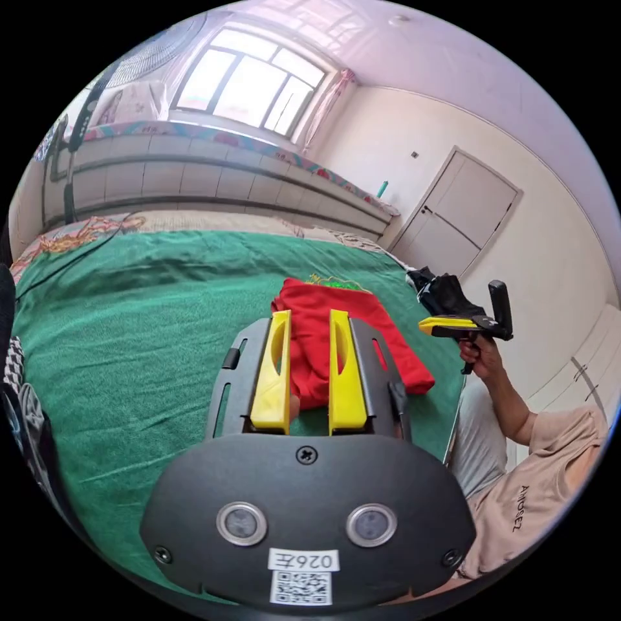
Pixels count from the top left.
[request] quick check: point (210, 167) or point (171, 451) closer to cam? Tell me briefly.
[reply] Closer: point (171, 451)
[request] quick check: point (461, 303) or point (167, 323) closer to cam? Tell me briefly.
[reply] Closer: point (167, 323)
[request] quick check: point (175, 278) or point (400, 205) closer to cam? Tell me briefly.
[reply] Closer: point (175, 278)
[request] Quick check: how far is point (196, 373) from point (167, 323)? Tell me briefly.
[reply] ~12.6 cm
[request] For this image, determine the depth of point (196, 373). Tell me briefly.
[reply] That's 26.0 cm.
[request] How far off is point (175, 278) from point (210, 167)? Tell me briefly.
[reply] Looks like 119.2 cm.
